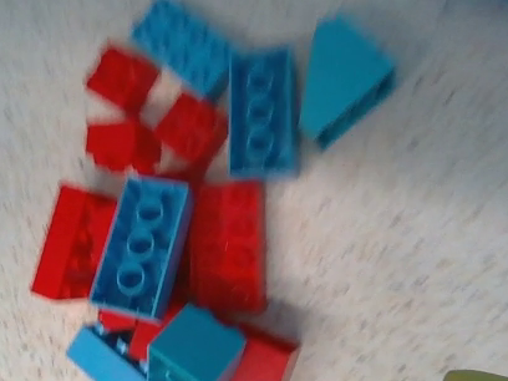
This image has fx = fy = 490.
Distance of the square red plastic brick at <123, 77> from the lens (inches)? Answer: 10.9 in
Looking at the picture, what's the actual width of the square red plastic brick at <123, 77> (inches)? Answer: 1.3 in
Teleop here, how wide is the light blue brick at <264, 141> so I can set the jaws (inches)? Answer: 1.3 in
Figure out the length of the light blue brick at <264, 141>. (Unit: inches) Answer: 2.6 in
What's the distance from my viewpoint to the light blue brick at <264, 141> (inches)? Answer: 9.6 in
What is the direct line distance between the light blue brick at <264, 141> and the square red plastic brick at <123, 77> (inches)? Answer: 3.6 in
